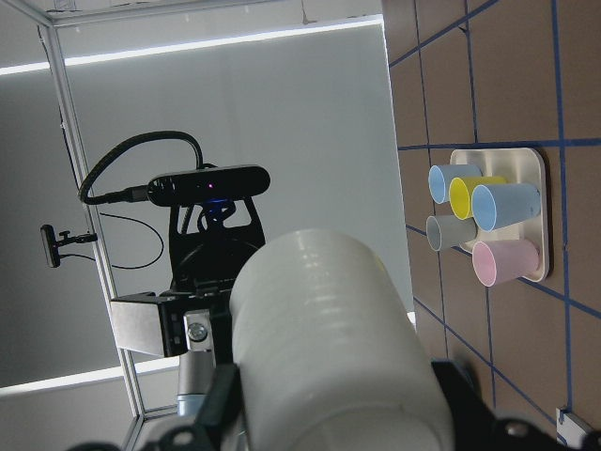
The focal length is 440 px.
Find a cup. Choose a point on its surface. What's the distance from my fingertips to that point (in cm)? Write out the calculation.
Where the fingertips would meet: at (334, 382), depth ≈ 16.0 cm
Cup: at (501, 260), depth ≈ 69.5 cm
Forward = object depth - fingertip depth = 69.5 - 16.0 = 53.5 cm
Right of the fingertips ≈ 30.6 cm
Down from the fingertips ≈ -0.2 cm
Total distance = √(forward² + right² + down²) = √(53.5² + 30.6² + (-0.2)²) = 61.6 cm
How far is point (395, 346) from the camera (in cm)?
12.1
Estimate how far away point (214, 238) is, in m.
0.30
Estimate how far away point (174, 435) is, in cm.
10.6
